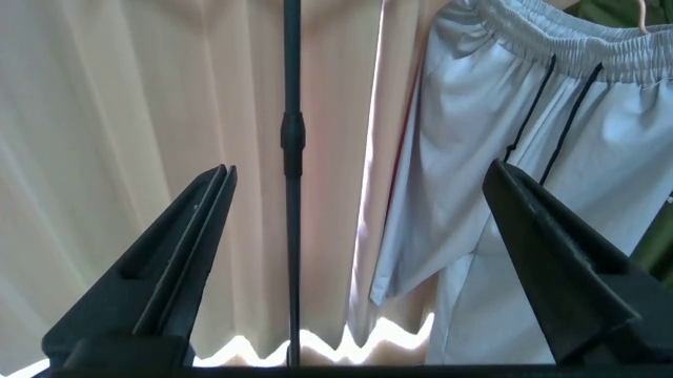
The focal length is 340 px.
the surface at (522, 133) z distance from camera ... 427 mm.
